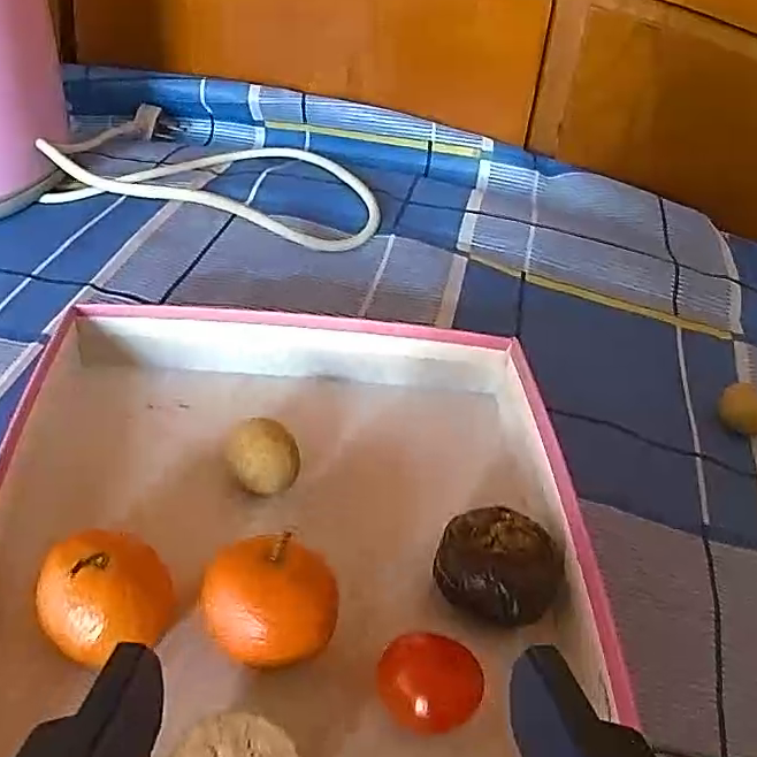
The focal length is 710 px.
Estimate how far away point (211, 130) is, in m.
0.496
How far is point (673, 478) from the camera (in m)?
0.289
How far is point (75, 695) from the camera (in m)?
0.191
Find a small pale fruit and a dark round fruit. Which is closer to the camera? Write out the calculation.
Small pale fruit: at (266, 459), depth ≈ 23.9 cm
Dark round fruit: at (496, 558), depth ≈ 21.5 cm
Compare the depths: 21.5 < 23.9
Closer: dark round fruit
